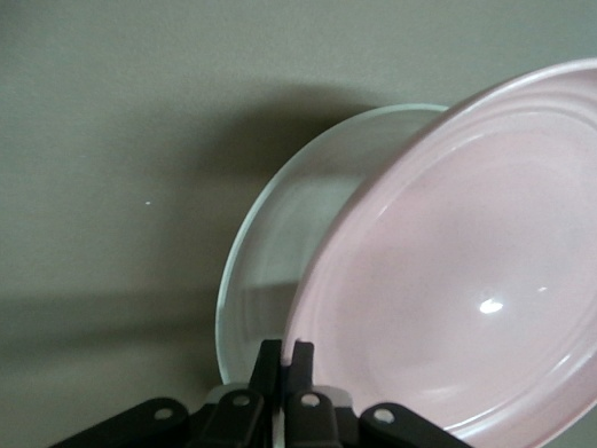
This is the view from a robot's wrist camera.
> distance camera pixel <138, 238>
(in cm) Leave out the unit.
19.2
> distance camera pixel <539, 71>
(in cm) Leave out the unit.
12.3
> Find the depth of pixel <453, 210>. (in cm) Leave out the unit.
15.7
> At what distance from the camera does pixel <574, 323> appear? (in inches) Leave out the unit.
7.9
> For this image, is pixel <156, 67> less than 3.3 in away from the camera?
nope
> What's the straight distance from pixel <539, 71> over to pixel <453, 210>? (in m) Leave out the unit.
0.053
